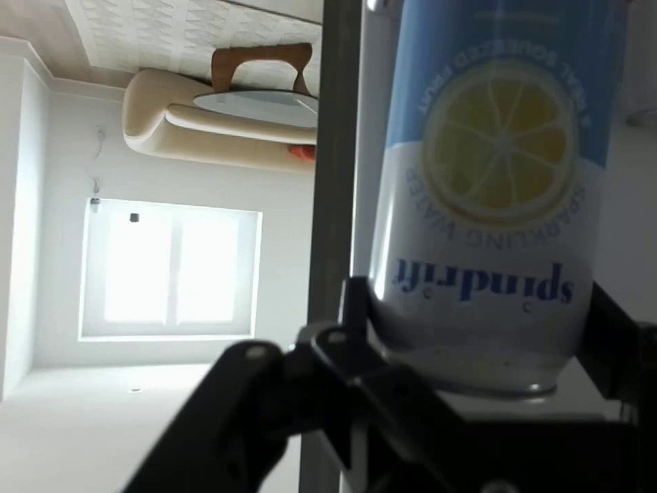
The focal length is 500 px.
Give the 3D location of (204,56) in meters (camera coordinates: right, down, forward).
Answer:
(-1.012, -1.564, 4.238)

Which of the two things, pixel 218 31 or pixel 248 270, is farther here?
pixel 248 270

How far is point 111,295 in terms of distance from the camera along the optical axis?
5505mm

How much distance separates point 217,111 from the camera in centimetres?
472.1

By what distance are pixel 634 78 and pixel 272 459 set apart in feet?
0.856

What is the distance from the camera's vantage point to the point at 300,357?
12.2 cm

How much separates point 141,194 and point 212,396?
5688 millimetres

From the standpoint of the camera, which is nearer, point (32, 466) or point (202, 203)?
point (32, 466)

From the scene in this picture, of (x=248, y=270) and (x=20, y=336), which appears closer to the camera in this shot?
(x=20, y=336)

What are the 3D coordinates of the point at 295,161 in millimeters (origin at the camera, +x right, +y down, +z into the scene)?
(-362, -972, 5776)

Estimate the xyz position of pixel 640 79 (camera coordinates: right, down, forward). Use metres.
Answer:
(0.164, -0.088, 0.252)

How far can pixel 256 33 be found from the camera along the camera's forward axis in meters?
3.672

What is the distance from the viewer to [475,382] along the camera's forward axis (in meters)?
0.123

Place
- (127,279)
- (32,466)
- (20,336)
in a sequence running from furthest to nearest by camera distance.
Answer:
(127,279) → (20,336) → (32,466)

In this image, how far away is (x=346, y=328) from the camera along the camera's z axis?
0.126 meters

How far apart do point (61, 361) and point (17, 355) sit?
0.656m

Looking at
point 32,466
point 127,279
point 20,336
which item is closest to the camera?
point 32,466

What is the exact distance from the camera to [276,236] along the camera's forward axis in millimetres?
5988

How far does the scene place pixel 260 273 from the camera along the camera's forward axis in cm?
592.8

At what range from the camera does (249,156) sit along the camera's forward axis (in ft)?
18.161

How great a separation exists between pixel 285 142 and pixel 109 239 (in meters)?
2.109

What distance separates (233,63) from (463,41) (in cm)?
423.0

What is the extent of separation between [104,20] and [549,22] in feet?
13.689
